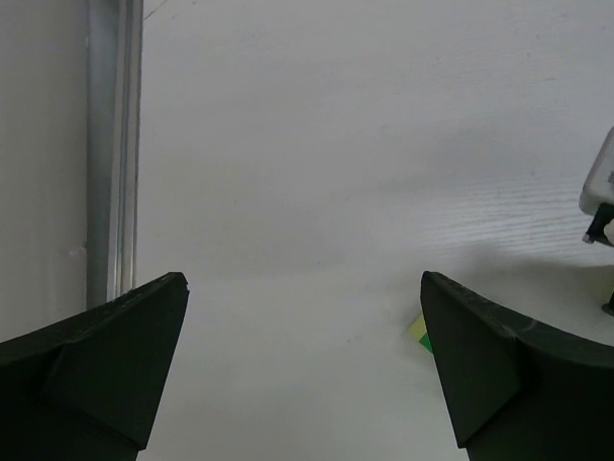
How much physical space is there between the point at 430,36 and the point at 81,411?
0.403m

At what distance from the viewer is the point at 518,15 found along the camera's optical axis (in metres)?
0.365

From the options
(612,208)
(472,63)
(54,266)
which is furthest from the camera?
(54,266)

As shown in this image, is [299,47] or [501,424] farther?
[299,47]

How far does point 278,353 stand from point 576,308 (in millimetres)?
244

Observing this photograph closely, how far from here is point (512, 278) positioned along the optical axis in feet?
1.038

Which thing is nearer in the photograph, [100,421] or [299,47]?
[100,421]

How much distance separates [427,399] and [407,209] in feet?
0.515

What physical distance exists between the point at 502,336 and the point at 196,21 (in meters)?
0.451

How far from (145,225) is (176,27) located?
0.219 metres

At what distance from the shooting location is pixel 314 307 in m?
0.340

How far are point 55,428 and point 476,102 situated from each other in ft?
1.233

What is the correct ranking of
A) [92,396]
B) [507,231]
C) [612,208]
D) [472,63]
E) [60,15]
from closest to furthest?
[92,396] → [612,208] → [507,231] → [472,63] → [60,15]

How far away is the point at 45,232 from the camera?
39.0cm

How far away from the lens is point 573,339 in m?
0.081

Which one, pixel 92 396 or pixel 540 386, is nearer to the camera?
pixel 540 386

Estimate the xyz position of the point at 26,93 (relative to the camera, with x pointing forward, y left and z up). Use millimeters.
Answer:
(390, 273, 133)

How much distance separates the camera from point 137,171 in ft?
1.316

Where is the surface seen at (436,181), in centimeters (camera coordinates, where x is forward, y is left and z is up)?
(34.5, -11.4, 4.3)

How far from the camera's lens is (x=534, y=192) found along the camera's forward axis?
0.328 metres

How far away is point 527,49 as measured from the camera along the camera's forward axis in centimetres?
35.6

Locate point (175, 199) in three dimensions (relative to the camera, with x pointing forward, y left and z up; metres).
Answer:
(0.386, 0.128, 0.030)

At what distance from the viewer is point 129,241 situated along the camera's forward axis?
1.288 feet
